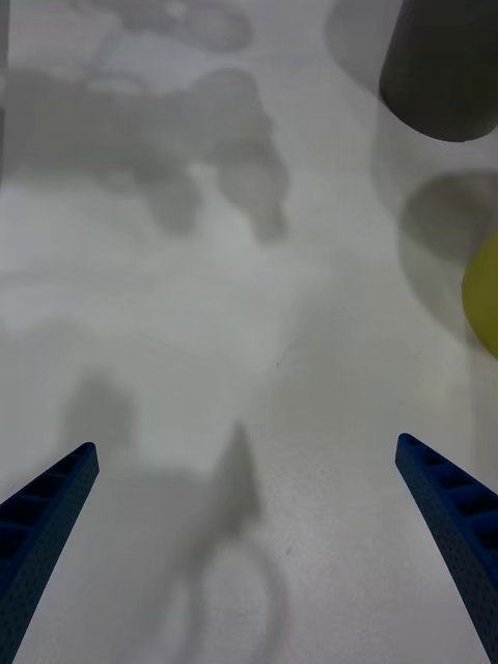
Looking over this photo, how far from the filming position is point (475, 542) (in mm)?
99

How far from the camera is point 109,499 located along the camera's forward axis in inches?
11.43

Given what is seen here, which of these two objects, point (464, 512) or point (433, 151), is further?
point (433, 151)

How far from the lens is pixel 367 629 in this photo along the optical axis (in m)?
0.283

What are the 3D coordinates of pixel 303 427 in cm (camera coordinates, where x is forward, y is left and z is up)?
(33.0, -4.7, -7.5)

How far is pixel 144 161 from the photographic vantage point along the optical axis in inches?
16.22

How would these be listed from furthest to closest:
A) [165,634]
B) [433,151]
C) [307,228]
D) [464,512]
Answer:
[433,151]
[307,228]
[165,634]
[464,512]

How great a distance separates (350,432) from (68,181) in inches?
13.73

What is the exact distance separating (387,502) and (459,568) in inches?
9.05

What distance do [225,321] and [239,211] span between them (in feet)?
0.402

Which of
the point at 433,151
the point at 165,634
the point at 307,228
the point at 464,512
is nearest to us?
the point at 464,512

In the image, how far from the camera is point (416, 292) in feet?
1.301

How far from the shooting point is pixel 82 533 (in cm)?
27.9

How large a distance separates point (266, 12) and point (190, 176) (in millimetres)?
321

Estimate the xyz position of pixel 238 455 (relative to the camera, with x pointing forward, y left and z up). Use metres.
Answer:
(0.314, 0.005, -0.093)

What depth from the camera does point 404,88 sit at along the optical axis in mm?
465

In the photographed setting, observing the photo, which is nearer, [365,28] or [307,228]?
[307,228]

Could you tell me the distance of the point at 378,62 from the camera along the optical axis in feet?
1.753

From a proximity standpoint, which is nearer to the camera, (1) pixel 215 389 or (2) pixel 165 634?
(2) pixel 165 634

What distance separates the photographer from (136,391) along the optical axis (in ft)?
1.061

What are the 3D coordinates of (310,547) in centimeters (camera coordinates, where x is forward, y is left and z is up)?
(29.8, -4.9, -15.6)

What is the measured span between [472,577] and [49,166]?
0.448m

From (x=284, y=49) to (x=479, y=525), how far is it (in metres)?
0.592
